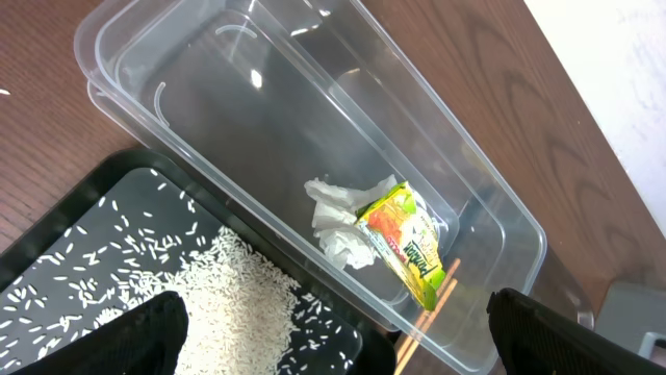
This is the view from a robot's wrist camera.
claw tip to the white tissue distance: 16.7 cm
